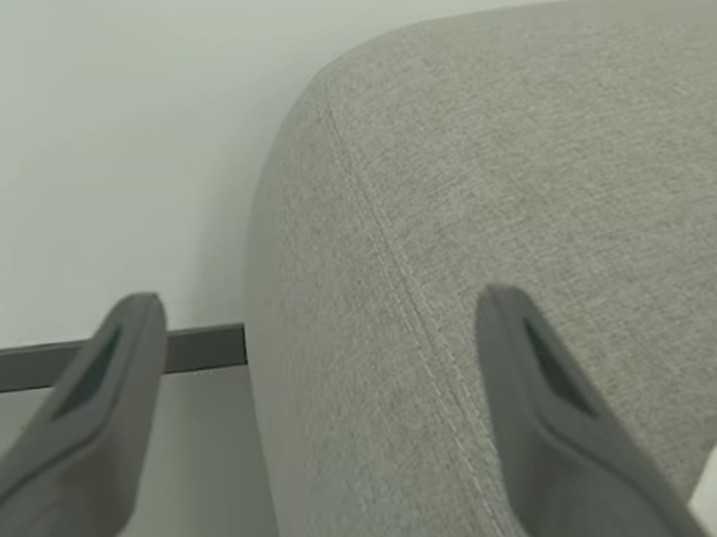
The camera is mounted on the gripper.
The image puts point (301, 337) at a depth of 11.8 inches.
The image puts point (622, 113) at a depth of 11.0 inches.
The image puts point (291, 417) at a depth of 12.0 inches.
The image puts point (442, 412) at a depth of 8.5 inches.
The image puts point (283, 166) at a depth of 14.1 inches.
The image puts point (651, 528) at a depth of 2.8 inches.
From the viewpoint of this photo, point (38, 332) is 22.4 inches away.
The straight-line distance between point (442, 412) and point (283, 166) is 6.9 inches.
